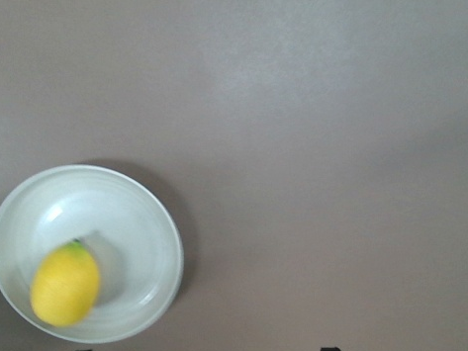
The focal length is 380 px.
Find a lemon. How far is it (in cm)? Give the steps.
Pixel: (65, 285)
Endpoints: (41, 262), (90, 310)
Size in the image = sqrt((90 - 41)**2 + (310 - 262)**2) = 69 px
Physical size ~ 6.5 cm
Depth = focal length * physical size / size in the image = 380 * 6.5 / 69 = 35.8 cm
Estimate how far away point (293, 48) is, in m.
0.390
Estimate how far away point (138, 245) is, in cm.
42.3
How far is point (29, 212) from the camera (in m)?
0.403
